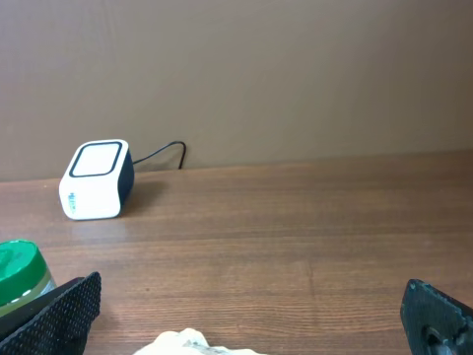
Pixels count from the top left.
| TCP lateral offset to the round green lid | 207mm left |
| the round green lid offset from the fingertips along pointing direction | 135mm |
